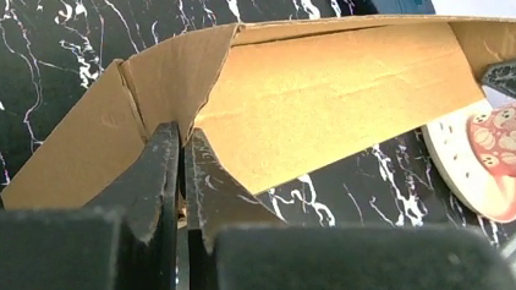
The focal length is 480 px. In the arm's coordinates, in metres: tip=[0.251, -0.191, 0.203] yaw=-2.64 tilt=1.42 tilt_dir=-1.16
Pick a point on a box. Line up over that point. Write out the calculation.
Box: pixel (336, 92)
Spot straight below the gripper: (17, 244)
Offset right in the image: about 0.093 m
Offset up in the image: about 0.052 m
Image right, in the arm's axes = (cos(yaw), sin(yaw)) = (cos(-2.64), sin(-2.64)) = (-0.877, -0.481)
Image up, in the arm's axes = (-sin(yaw), cos(yaw)) = (0.481, -0.877)
Move = offset right * image right + offset up * image up = 0.093 * (-0.877, -0.481) + 0.052 * (0.481, -0.877) = (-0.057, -0.090) m
New position = tip + move = (0.251, -0.191) + (-0.057, -0.090) = (0.194, -0.281) m
Distance to move = sqrt((-0.057)^2 + (-0.090)^2) = 0.107 m
Lined up before the move (within 0.02 m)? 0.107 >= 0.02, so no
